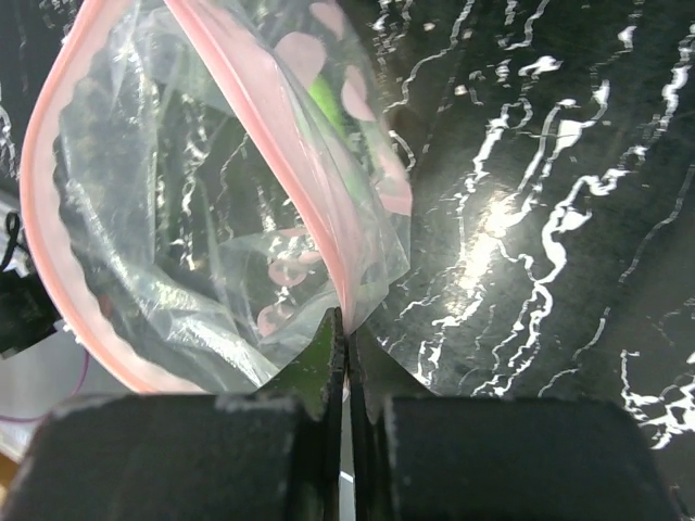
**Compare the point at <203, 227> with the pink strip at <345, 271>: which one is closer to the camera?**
the pink strip at <345, 271>

